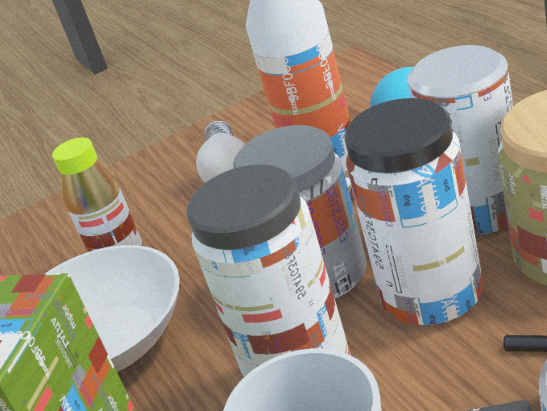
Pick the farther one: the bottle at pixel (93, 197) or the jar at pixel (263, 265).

bottle

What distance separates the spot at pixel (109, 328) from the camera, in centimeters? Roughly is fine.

67

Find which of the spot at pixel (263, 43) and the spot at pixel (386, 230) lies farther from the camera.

spot at pixel (263, 43)

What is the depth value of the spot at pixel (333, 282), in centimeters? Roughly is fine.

62

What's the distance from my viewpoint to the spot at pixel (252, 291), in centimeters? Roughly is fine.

49

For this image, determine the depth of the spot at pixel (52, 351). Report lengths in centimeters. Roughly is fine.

37

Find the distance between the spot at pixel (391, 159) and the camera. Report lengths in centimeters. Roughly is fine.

52

